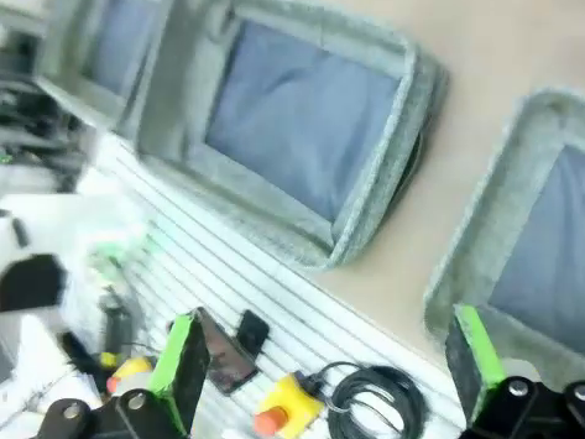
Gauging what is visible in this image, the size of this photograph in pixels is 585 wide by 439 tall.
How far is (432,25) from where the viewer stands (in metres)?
0.40

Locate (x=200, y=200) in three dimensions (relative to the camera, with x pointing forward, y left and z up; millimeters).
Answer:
(458, 95, 19)

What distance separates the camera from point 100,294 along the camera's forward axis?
33.08 inches

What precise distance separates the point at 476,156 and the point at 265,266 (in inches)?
15.59

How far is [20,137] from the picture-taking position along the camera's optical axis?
6.582 feet

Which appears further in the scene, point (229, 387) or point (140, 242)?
point (140, 242)

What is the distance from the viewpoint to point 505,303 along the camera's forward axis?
1.199ft

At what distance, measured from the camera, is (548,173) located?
33.9cm

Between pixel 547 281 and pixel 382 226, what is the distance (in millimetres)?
169

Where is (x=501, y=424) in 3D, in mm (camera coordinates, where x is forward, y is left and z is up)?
(85, -46, -46)

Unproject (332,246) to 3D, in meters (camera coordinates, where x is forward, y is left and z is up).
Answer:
(0.437, -0.039, -0.027)

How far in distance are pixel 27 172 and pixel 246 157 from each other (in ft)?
6.81

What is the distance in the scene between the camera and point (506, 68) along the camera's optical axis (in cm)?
36.3

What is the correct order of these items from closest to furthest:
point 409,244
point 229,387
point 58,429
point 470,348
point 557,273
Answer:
point 58,429 → point 470,348 → point 557,273 → point 409,244 → point 229,387

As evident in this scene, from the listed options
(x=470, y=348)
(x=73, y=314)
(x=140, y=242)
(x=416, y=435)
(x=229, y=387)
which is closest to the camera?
(x=470, y=348)

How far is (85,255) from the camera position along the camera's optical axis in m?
0.79

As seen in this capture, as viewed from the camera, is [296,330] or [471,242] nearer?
[471,242]

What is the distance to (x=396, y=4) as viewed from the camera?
1.369 ft

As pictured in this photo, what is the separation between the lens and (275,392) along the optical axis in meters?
0.62

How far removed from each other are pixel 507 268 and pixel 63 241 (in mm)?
729

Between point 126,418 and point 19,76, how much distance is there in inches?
92.38

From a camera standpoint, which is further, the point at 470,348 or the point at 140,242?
the point at 140,242

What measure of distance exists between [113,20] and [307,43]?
40.9cm
